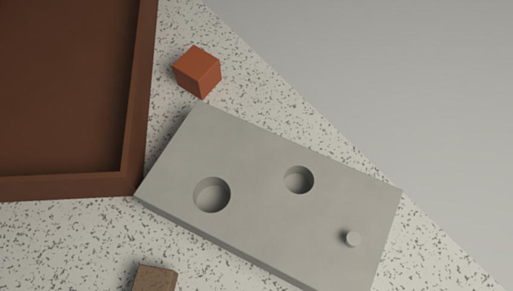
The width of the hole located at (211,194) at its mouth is 2.7 centimetres.
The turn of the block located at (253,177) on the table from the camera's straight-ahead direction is 65°.
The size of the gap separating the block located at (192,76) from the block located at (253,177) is 1.9 centimetres.
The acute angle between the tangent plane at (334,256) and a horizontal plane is 0°.
